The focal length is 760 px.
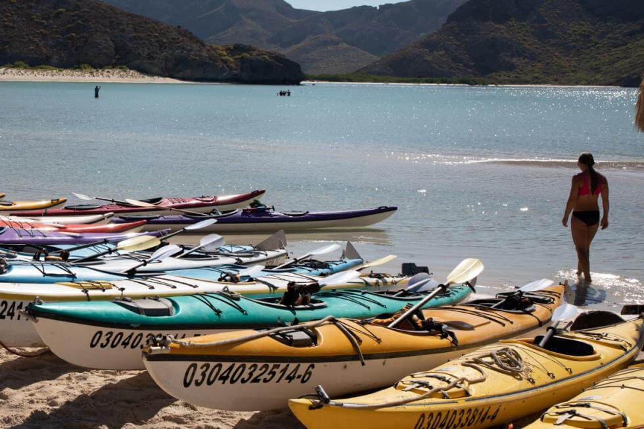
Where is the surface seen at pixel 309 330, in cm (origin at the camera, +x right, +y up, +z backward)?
(-8, -73, -475)

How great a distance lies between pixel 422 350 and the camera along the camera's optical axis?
5.11m

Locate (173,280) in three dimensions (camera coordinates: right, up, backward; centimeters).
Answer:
(-123, -55, -628)

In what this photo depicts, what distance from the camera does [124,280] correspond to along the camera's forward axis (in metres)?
6.11

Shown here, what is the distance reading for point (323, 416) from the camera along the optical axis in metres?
3.89

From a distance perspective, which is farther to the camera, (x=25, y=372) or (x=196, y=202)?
(x=196, y=202)

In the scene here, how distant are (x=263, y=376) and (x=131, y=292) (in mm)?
1770

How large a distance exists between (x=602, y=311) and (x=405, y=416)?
2.82 m

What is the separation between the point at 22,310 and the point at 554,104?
249ft

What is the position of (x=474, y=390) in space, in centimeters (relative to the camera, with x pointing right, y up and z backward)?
(89, -102, -440)

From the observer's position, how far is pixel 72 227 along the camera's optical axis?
377 inches

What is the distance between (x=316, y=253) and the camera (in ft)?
25.6

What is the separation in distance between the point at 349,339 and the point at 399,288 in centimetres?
273

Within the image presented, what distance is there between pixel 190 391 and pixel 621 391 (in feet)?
8.09

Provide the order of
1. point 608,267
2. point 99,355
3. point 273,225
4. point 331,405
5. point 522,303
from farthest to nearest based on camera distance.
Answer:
1. point 273,225
2. point 608,267
3. point 522,303
4. point 99,355
5. point 331,405

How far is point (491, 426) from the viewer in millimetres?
4586

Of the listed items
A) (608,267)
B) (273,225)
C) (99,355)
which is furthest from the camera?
(273,225)

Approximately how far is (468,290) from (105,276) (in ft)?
11.1

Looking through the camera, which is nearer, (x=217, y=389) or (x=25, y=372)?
(x=217, y=389)

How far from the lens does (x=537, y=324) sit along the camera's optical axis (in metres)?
6.09

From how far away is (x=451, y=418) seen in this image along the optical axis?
4250 millimetres

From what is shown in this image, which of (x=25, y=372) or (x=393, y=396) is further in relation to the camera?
(x=25, y=372)

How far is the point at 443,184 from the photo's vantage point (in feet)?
58.9
